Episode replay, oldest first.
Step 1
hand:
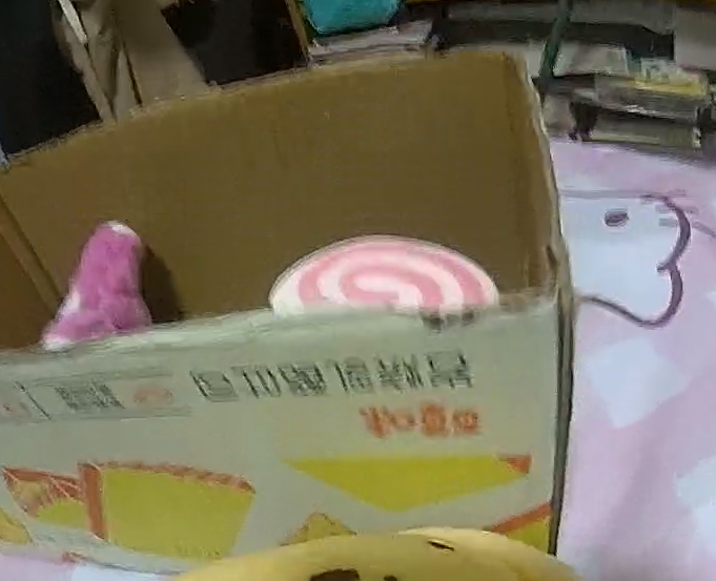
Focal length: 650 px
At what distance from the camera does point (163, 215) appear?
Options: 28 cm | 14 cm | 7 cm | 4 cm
28 cm
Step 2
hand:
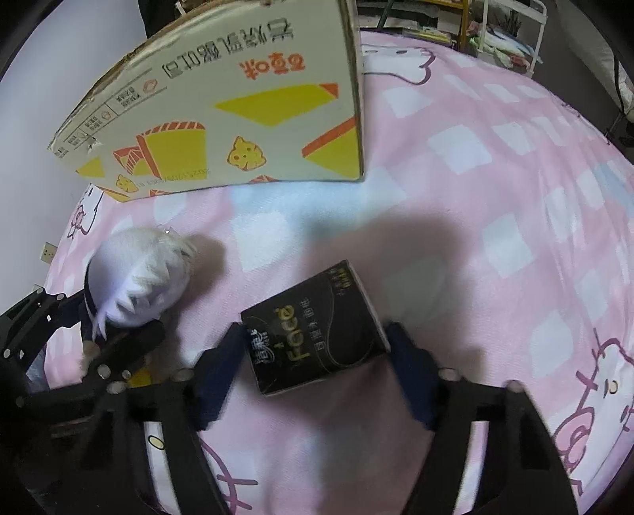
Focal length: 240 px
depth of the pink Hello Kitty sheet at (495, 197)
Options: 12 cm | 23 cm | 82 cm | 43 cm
12 cm
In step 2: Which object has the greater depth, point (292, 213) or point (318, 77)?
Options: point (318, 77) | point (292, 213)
point (292, 213)
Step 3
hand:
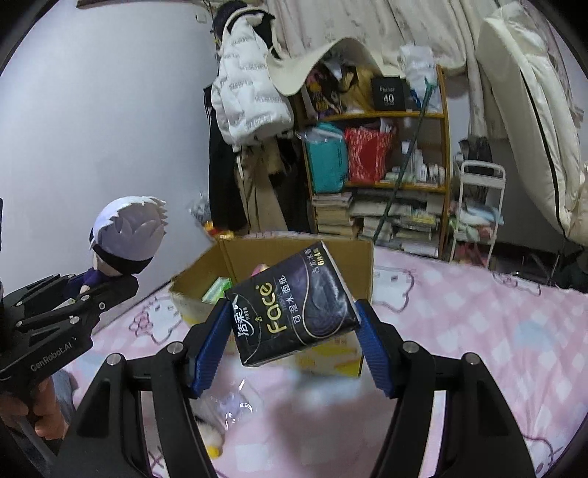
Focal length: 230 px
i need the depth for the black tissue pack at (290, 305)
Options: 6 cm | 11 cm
11 cm
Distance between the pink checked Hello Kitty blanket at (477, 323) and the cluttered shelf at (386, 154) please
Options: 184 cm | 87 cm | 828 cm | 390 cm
87 cm
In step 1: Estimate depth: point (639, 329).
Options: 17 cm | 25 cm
25 cm
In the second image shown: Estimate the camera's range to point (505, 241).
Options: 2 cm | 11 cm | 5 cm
11 cm
